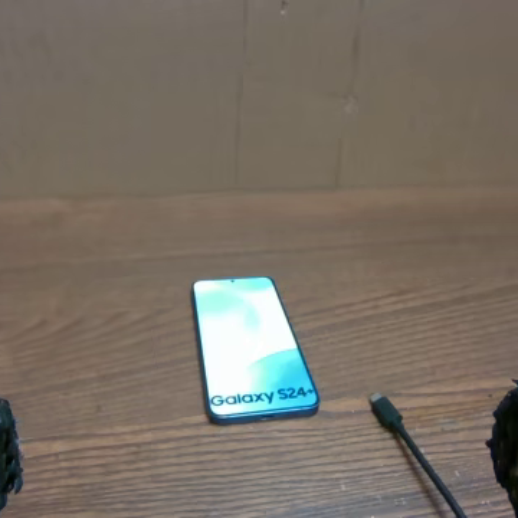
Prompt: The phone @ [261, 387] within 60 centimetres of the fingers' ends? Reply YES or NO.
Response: YES.

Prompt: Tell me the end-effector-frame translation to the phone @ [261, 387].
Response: Right 1.2 centimetres, down 14.5 centimetres, forward 17.5 centimetres.

